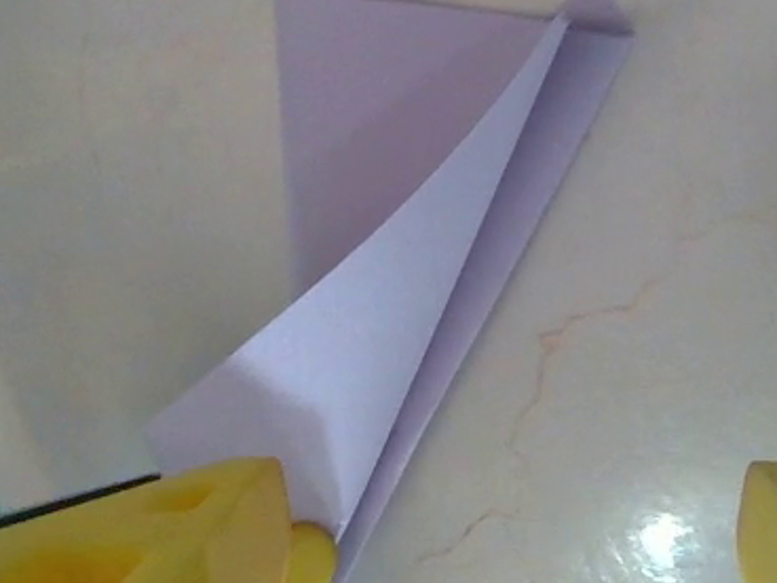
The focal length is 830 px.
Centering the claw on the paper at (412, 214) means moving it 0.7 inches left and 0.0 inches up.
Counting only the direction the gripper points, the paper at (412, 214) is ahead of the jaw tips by 2.7 inches.
